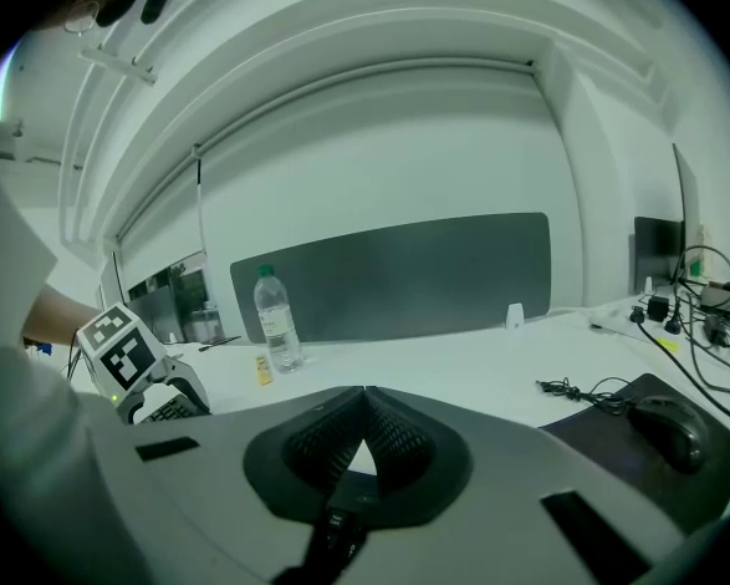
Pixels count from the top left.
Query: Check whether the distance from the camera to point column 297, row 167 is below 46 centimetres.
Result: nope
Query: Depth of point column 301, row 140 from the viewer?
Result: approx. 63.5 centimetres
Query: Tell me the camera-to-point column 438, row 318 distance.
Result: approx. 39.3 centimetres
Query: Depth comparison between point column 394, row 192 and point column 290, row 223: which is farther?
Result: point column 290, row 223
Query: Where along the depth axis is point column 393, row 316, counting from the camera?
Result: approx. 40.9 centimetres
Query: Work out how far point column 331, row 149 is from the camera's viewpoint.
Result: approx. 62.1 centimetres
